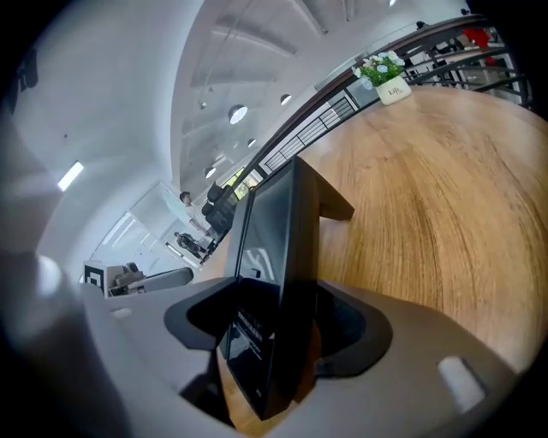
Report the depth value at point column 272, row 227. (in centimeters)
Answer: 9.2
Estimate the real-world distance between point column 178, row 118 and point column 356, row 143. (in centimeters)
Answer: 216.7
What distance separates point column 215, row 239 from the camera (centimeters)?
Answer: 238.0
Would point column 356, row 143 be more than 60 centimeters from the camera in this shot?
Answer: No
